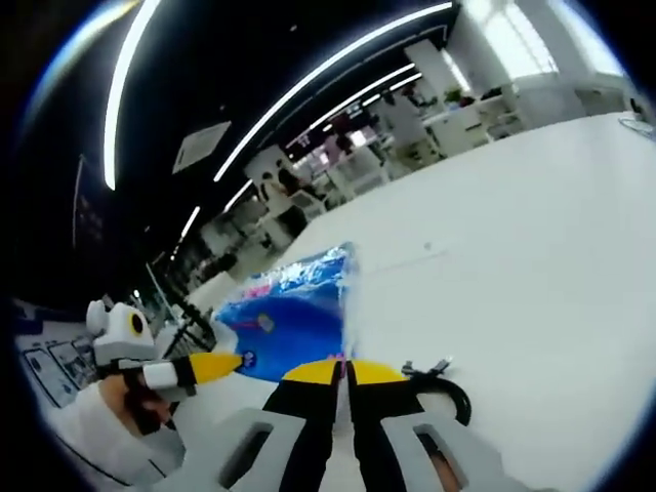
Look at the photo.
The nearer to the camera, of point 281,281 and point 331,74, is point 281,281.
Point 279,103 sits 10.3 feet from the camera.
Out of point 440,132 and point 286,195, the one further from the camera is point 286,195.
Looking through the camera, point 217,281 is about 6.3 feet away.
